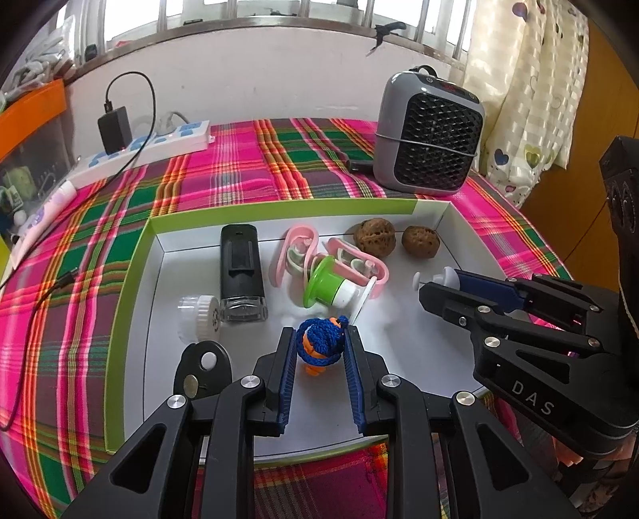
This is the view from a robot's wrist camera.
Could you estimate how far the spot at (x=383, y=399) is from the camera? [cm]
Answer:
That's 7.2 centimeters.
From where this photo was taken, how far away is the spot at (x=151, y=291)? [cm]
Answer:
It's 13.4 centimeters away.
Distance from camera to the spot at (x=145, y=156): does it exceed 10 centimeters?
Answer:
Yes
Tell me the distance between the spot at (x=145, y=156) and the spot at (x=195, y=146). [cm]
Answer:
Straight line: 7.6 centimeters.
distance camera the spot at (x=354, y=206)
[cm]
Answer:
Estimated at 17.1 centimeters.
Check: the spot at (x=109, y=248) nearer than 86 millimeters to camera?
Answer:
No
